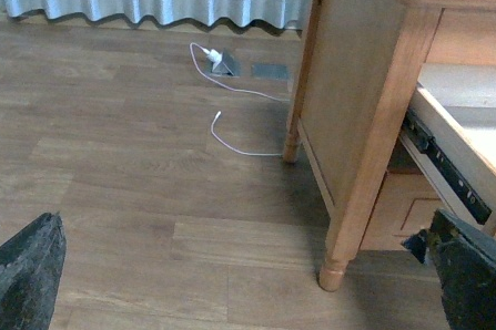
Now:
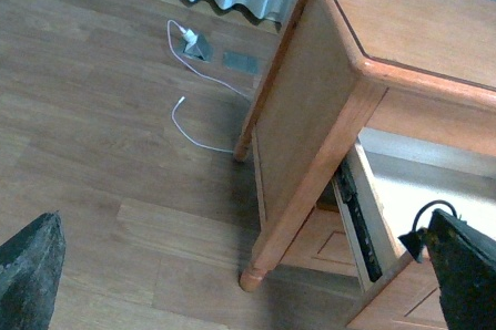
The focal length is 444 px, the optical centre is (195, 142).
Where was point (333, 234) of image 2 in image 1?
[414, 202]
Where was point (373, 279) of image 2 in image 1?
[481, 221]
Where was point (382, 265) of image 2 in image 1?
[488, 201]
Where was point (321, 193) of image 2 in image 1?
[390, 154]
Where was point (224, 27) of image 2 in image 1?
[247, 43]
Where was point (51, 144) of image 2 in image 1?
[95, 177]
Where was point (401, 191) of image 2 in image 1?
[481, 137]
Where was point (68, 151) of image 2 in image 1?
[112, 181]
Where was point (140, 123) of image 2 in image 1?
[180, 143]
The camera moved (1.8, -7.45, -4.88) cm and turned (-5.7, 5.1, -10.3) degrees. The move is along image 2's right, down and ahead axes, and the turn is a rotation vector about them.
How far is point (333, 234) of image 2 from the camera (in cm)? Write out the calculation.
In image 1: (414, 202)
Lens distortion: small
Corrected for the turn = (414, 202) rotated by (5.7, -5.1, 10.3) degrees = (355, 189)
Parallax in y = 189 - 234 = -45 px
Pixels from centre = 189 - 142 = 47 px
Depth = (focal length × move down - pixels from centre × move ahead) / parallax = (444 × (-7.45) - 47 × (-4.88)) / (-45) = (-3307.8 - (-229.36)) / (-45) = -3078.44 / (-45) = 68.4 cm
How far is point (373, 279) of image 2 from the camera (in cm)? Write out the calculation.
In image 1: (481, 221)
Lens distortion: small
Corrected for the turn = (481, 221) rotated by (5.7, -5.1, 10.3) degrees = (411, 217)
Parallax in y = 217 - 279 = -62 px
Pixels from centre = 217 - 142 = 75 px
Depth = (focal length × move down - pixels from centre × move ahead) / parallax = (444 × (-7.45) - 75 × (-4.88)) / (-62) = (-3307.8 - (-366)) / (-62) = -2941.8 / (-62) = 47.4 cm
